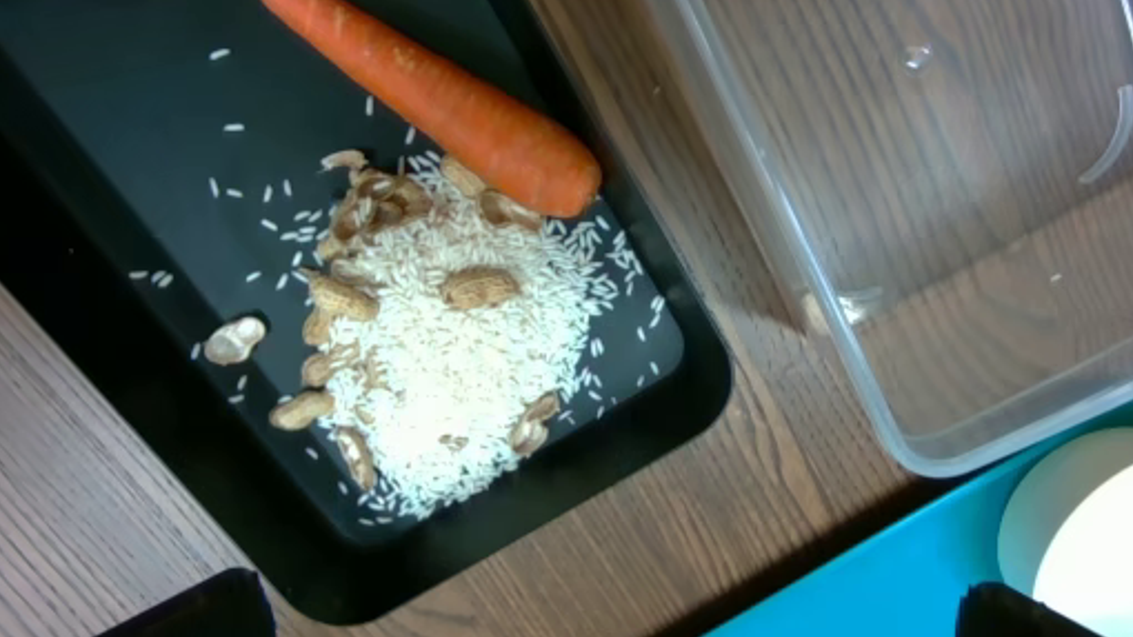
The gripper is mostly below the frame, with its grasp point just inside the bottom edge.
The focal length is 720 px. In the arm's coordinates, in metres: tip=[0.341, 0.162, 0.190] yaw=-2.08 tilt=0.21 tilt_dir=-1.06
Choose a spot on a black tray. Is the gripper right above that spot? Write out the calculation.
Black tray: at (72, 38)
Going straight down, the gripper lands at: (558, 307)
Error right in the picture ≈ -0.163 m
Error up in the picture ≈ 0.093 m
Picture right, in the arm's axes = (cos(yaw), sin(yaw)) = (cos(-2.08), sin(-2.08)) = (-0.487, -0.873)
Picture up, in the arm's axes = (-sin(yaw), cos(yaw)) = (0.873, -0.487)
Move = error right × picture right + error up × picture up = -0.163 × (-0.487, -0.873) + 0.093 × (0.873, -0.487) = (0.161, 0.097) m
Target = tip + move = (0.341, 0.162) + (0.161, 0.097) = (0.502, 0.259) m
Length of the move = √(0.161² + 0.097²) = 0.188 m
Lined up (within 0.02 m)? 0.188 ≥ 0.02, so no
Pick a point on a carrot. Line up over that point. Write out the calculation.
Carrot: at (532, 160)
Going straight down, the gripper lands at: (558, 307)
Error right in the picture ≈ -0.010 m
Error up in the picture ≈ 0.054 m
Picture right, in the arm's axes = (cos(yaw), sin(yaw)) = (cos(-2.08), sin(-2.08)) = (-0.487, -0.873)
Picture up, in the arm's axes = (-sin(yaw), cos(yaw)) = (0.873, -0.487)
Move = error right × picture right + error up × picture up = -0.010 × (-0.487, -0.873) + 0.054 × (0.873, -0.487) = (0.052, -0.018) m
Target = tip + move = (0.341, 0.162) + (0.052, -0.018) = (0.393, 0.144) m
Length of the move = √(0.052² + (-0.018)²) = 0.055 m
Lined up before the move (within 0.02 m)? 0.055 ≥ 0.02, so no
